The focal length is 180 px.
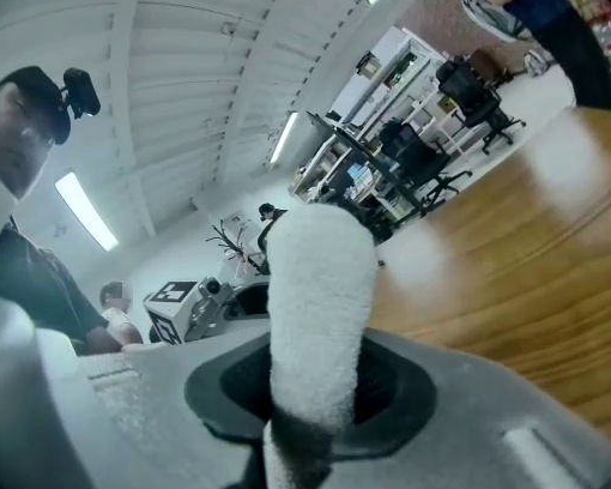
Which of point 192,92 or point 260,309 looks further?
point 192,92

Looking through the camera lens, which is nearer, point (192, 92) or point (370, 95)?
point (192, 92)

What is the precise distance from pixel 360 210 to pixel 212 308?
2.426m

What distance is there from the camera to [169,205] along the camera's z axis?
265.9cm

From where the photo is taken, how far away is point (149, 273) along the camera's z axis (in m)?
2.272

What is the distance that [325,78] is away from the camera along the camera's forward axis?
266.3 cm

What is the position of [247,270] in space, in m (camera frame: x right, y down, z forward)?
(-0.602, 0.270, 1.839)

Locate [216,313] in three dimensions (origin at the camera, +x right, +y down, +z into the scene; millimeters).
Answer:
(-108, 84, 202)

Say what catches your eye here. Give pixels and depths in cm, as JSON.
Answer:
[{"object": "soft cloth", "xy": [316, 285], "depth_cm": 7.4}]

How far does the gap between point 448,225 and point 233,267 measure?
90.85 inches

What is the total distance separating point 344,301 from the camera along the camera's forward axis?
7.5cm

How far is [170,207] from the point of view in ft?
8.951

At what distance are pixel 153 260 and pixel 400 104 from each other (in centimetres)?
555.0

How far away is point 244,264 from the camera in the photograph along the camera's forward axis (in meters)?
1.848

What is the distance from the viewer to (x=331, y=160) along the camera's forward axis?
3658mm

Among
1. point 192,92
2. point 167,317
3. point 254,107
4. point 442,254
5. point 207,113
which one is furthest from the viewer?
point 254,107

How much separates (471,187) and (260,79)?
2955 mm

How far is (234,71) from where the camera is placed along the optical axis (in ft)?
5.176
